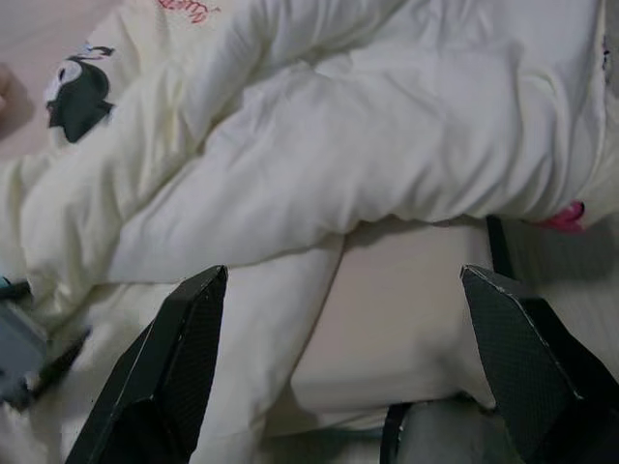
Input: Determine whether the crumpled cream comforter located at 358,144 is located at a distance greater than 600 millimeters from the camera.
Output: No.
Input: Which of these two is further from the camera: the point at 435,20, the point at 436,442?
Output: The point at 435,20.
Input: Camera distance of the point at 53,251? No need to be exact.
Output: 322 millimeters.
